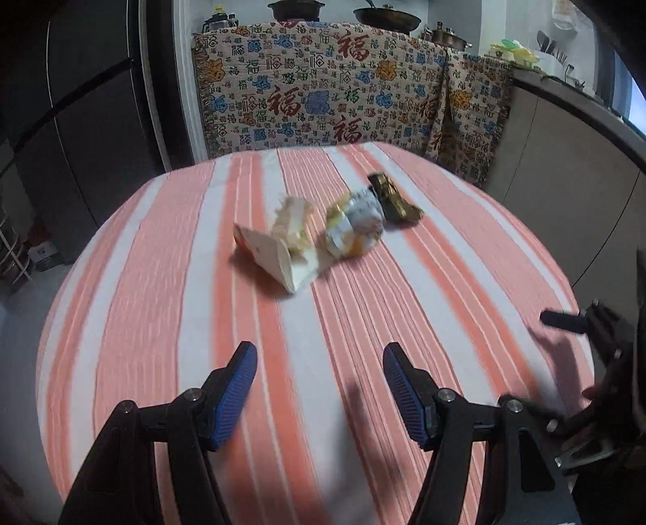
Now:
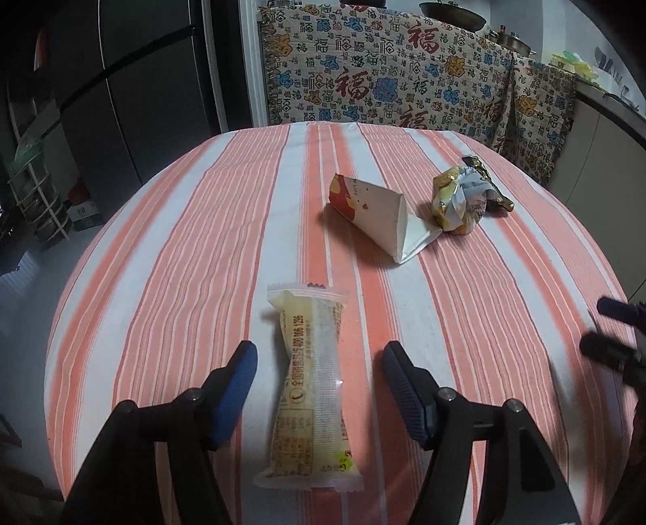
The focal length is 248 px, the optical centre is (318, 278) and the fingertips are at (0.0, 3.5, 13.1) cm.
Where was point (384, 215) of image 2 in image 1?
[271, 256]
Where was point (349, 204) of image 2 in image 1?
[248, 248]
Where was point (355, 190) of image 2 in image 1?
[248, 237]
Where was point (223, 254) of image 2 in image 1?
[157, 300]
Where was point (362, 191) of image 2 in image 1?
[253, 238]
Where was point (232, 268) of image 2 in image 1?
[164, 312]
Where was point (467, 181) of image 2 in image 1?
[354, 209]
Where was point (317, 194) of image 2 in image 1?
[230, 236]
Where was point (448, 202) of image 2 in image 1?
[333, 233]
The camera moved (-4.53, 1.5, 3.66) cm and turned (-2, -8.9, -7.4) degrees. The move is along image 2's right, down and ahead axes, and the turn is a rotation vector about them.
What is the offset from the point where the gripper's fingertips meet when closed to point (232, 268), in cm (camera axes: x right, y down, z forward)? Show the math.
Same point in image 1: (164, 312)
Lens distortion: too large to triangulate
Depth ≈ 16.0 cm
Right of the camera ≈ -5.8 cm
Down from the camera ≈ -0.7 cm
Offset = (right, down, depth) - fingertips = (-5.8, -0.7, 16.0) - (0.0, 3.5, 13.1) = (-5.8, -4.2, 2.9) cm
Between the fingers? no
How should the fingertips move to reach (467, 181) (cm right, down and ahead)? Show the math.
Same point in image 1: (354, 209)
Lens distortion: too large to triangulate
Depth ≈ 15.3 cm
Right of the camera ≈ 11.3 cm
Down from the camera ≈ -7.3 cm
Offset = (right, down, depth) - fingertips = (11.3, -7.3, 15.3) - (0.0, 3.5, 13.1) = (11.3, -10.8, 2.2) cm
Between the fingers? no
